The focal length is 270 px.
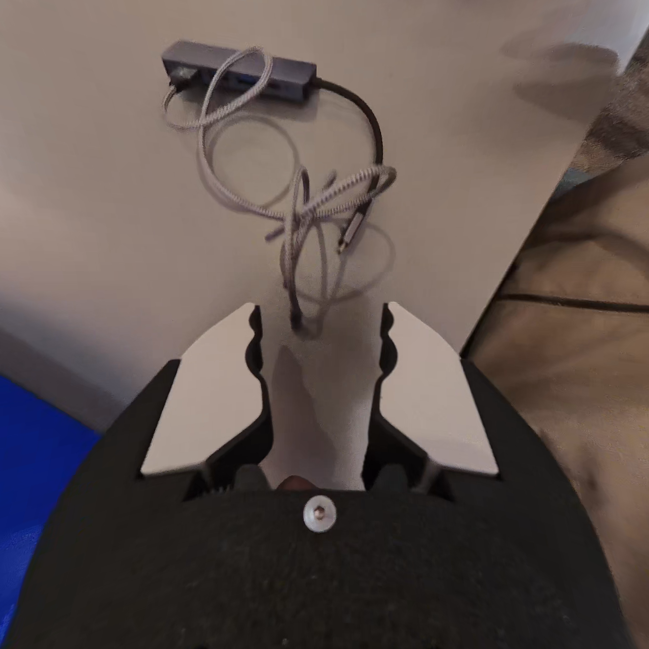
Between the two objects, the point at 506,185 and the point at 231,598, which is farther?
the point at 506,185

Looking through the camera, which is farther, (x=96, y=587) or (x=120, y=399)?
(x=120, y=399)

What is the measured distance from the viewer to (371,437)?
7.7 centimetres

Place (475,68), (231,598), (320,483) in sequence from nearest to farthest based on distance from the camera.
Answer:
(231,598), (320,483), (475,68)

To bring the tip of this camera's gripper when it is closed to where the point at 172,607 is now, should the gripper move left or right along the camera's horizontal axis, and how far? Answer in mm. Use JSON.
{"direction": "left", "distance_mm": 21}

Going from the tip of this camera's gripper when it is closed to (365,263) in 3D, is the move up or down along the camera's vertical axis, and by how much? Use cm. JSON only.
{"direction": "up", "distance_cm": 3.3}

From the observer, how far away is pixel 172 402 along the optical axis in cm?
7.5

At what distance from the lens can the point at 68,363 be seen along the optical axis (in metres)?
0.19

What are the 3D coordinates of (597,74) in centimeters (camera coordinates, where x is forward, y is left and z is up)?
(19.7, -19.7, 18.1)

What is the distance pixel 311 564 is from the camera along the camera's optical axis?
0.142 feet

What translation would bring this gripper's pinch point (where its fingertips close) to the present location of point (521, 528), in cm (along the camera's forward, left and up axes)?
(-9.3, -3.8, -4.7)

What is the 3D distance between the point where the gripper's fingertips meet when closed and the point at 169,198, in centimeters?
14.6

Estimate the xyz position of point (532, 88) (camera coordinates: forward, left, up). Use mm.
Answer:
(197, -150, 171)

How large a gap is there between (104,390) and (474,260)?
26.7 cm

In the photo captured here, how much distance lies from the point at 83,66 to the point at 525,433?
34.7 centimetres

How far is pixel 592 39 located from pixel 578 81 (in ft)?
0.12

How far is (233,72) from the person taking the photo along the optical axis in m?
0.18

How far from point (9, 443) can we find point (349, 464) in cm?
18.2

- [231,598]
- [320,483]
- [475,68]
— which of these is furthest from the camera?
[475,68]

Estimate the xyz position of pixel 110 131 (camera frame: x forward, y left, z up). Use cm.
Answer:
(20.0, 15.7, 14.1)

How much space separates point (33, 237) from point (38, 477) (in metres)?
0.17

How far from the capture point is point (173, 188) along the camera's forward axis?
0.20 meters

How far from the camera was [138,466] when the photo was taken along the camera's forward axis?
60 mm

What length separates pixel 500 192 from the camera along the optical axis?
7.53 inches

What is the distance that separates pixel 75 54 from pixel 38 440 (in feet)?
0.90

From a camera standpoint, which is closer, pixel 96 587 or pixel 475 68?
pixel 96 587

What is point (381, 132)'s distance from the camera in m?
0.20
